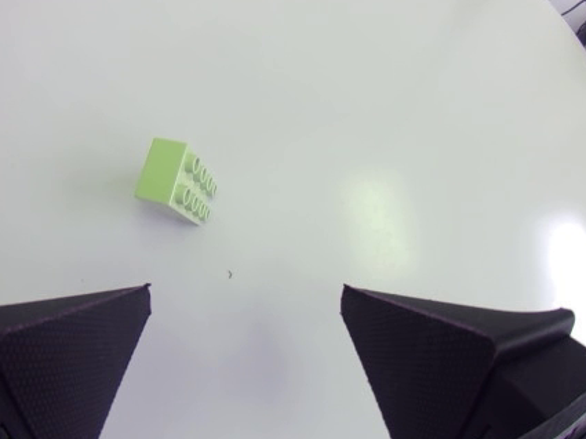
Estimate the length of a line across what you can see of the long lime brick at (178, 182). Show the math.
Real span ≈ 2.9 cm
Edge pixels: (167, 208), (192, 152)
Span in pixels = sqrt((192 - 167)^2 + (208 - 152)^2) = 61 px
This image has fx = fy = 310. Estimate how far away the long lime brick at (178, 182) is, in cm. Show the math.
Depth = focal length * real span / span in pixels = 310 * 2.9 / 61 = 14.7 cm
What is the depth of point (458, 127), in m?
0.197
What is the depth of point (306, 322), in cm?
18.3
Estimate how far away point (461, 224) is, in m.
0.185
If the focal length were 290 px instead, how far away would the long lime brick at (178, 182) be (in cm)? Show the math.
Depth = focal length * real span / span in pixels = 290 * 2.9 / 61 = 13.8 cm
